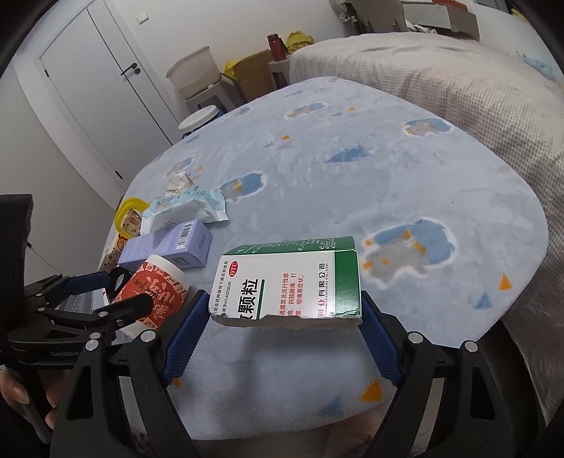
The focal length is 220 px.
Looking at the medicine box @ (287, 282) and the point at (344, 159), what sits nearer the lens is the medicine box @ (287, 282).
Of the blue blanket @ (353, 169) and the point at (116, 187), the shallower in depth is the blue blanket @ (353, 169).
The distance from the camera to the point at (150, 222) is 21.4 cm.
